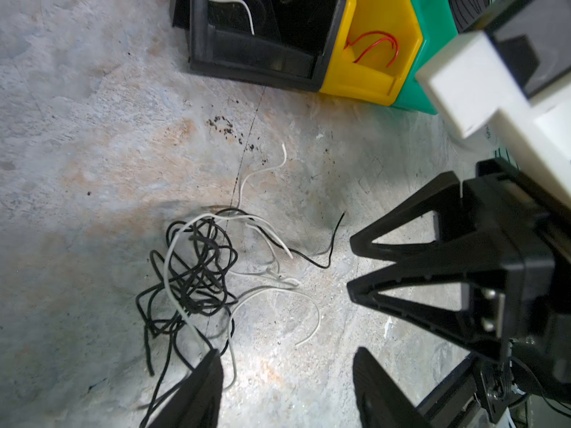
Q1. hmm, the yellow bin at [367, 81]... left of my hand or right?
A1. right

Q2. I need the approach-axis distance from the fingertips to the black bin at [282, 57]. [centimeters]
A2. about 17.1 centimeters

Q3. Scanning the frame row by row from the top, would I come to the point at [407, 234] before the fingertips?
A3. yes

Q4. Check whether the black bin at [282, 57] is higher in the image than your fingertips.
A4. yes

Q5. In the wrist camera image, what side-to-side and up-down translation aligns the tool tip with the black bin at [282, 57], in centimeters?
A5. left by 0.2 centimeters, then up by 11.1 centimeters

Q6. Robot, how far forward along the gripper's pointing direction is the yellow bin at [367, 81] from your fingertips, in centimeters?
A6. about 23.2 centimeters

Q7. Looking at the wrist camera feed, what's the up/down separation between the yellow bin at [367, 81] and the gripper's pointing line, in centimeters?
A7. up by 9.7 centimeters

